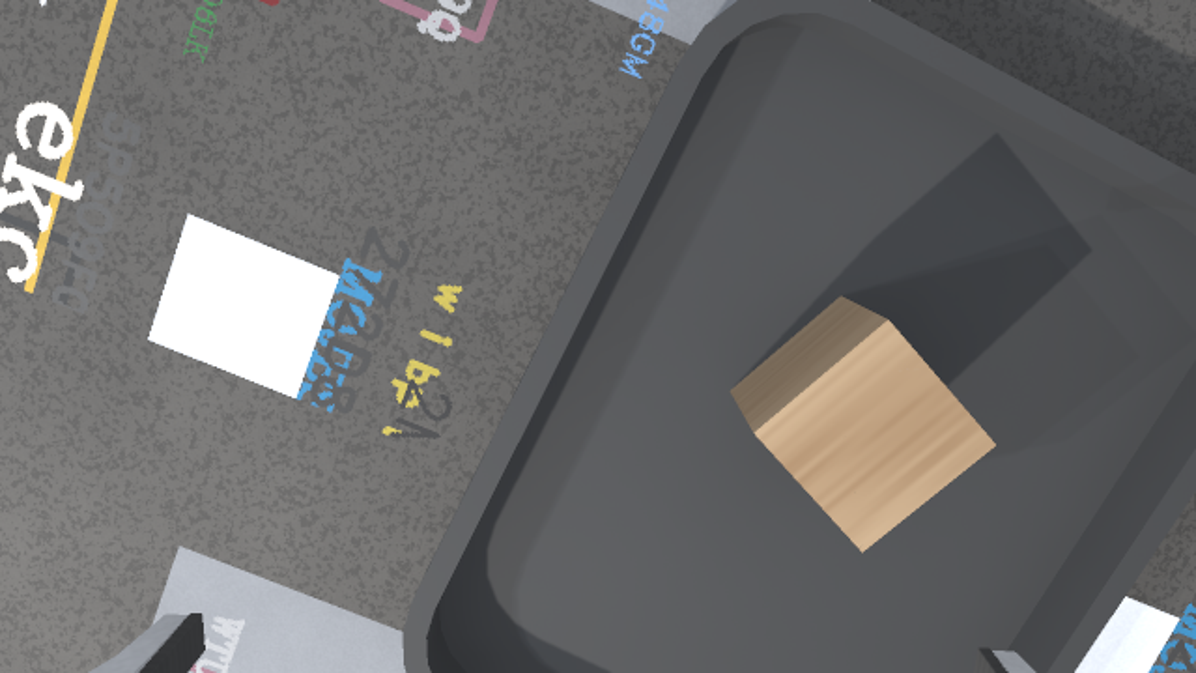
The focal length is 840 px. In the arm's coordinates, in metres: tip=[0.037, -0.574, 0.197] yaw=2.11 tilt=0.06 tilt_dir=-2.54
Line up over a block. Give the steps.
Block: pixel (860, 421)
Spot straight below the gripper: (601, 386)
Error right in the picture ≈ 0.052 m
Error up in the picture ≈ 0.004 m
Picture right, in the arm's axes = (cos(yaw), sin(yaw)) = (cos(2.11), sin(2.11)) = (-0.513, 0.858)
Picture up, in the arm's axes = (-sin(yaw), cos(yaw)) = (-0.858, -0.513)
Move = error right × picture right + error up × picture up = 0.052 × (-0.513, 0.858) + 0.004 × (-0.858, -0.513) = (-0.030, 0.043) m
New position = tip + move = (0.037, -0.574) + (-0.030, 0.043) = (0.007, -0.531) m
Length of the move = √((-0.030)² + 0.043²) = 0.052 m
Lined up already (within 0.02 m)? 0.052 ≥ 0.02, so no
